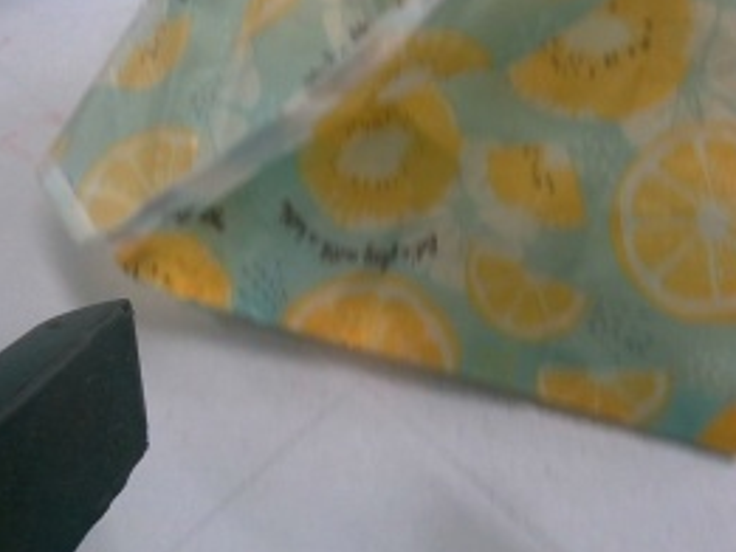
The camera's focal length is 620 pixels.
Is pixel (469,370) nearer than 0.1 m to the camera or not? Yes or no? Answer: No
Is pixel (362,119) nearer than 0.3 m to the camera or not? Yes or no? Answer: Yes
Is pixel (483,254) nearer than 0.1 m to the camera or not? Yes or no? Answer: No
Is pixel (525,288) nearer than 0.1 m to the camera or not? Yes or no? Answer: No
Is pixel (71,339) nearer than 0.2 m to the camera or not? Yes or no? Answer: Yes
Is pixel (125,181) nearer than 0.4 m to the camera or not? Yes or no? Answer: Yes
